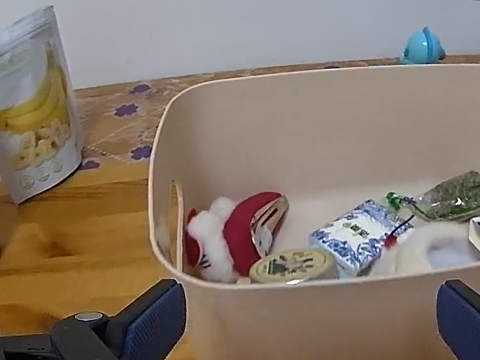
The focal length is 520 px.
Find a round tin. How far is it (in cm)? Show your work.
Location: (292, 267)
Endpoints: (250, 269), (335, 262)
Span in pixels = √((335 − 250)² + (269 − 262)²) = 85 px
True span ≈ 5.1 cm
Distance from the camera = focal length × true span ÷ span in pixels = 520 × 5.1 ÷ 85 = 31.2 cm
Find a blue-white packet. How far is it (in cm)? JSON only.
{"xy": [354, 242], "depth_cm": 34.6}
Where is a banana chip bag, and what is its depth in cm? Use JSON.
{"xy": [28, 107], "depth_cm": 40.0}
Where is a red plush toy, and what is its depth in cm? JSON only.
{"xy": [238, 232], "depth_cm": 31.0}
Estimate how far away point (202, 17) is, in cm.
60.4
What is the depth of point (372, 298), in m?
0.203
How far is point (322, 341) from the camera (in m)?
0.219
